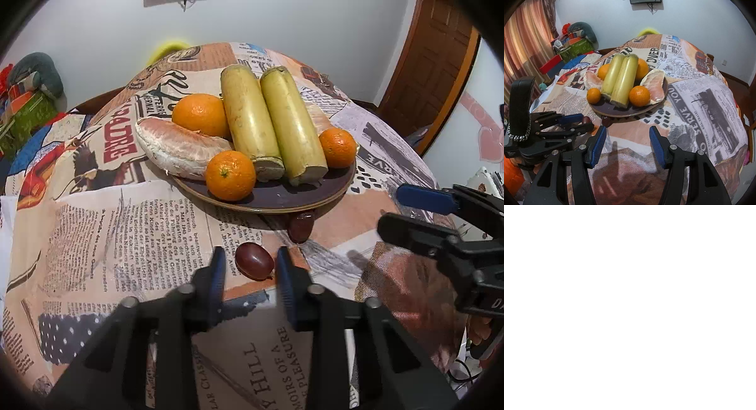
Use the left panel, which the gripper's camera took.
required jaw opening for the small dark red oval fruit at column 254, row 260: 2.6 cm
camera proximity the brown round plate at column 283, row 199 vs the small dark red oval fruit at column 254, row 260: The small dark red oval fruit
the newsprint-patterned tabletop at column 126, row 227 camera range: 12.0 cm
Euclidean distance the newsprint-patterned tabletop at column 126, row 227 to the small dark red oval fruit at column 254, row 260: 9.6 cm
